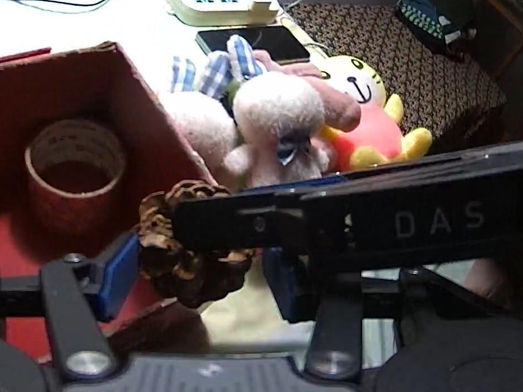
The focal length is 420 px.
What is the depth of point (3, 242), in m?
0.306
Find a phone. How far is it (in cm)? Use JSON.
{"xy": [273, 39], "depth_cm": 61.7}
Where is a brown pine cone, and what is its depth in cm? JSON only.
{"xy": [189, 276], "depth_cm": 14.5}
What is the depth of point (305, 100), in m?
0.333
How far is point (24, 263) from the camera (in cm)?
30.2
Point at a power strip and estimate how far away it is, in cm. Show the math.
Location: (214, 1)
Opposite edges: (167, 1), (277, 0)
Apparent size = sqrt((277 - 167)^2 + (1 - 0)^2) = 110 px
True size: about 16.5 cm
Depth = focal length * true size / apparent size = 420 * 16.5 / 110 = 63.0 cm
